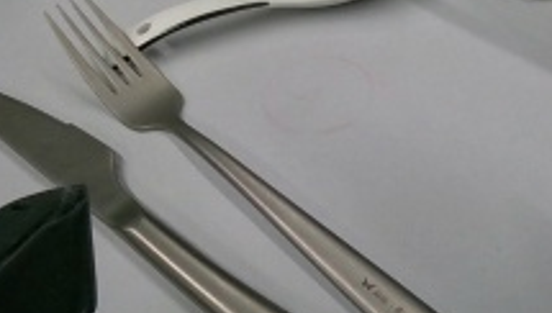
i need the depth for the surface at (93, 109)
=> Close to 21.1 cm.
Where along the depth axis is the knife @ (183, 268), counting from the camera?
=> Approximately 15.6 cm.
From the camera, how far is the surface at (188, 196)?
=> About 17.5 cm from the camera.
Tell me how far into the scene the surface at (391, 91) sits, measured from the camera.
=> I'd say 18.8 cm.
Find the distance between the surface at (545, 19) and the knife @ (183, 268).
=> About 15.1 cm.
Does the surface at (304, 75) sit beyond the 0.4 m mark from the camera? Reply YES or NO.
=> NO
